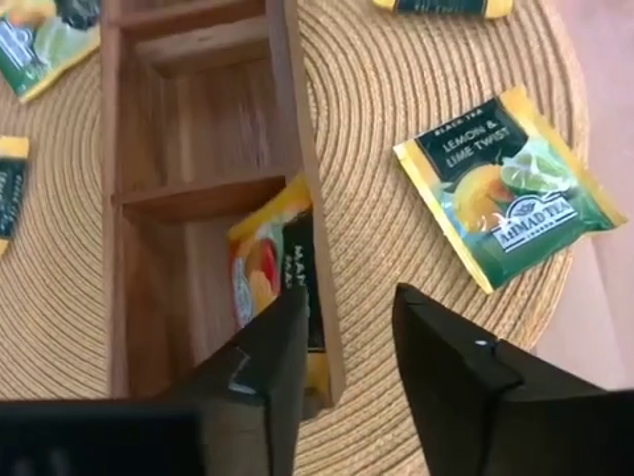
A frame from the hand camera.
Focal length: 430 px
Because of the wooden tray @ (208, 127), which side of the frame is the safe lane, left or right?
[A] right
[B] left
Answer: A
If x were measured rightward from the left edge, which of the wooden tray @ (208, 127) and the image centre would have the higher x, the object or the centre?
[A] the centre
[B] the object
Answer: A
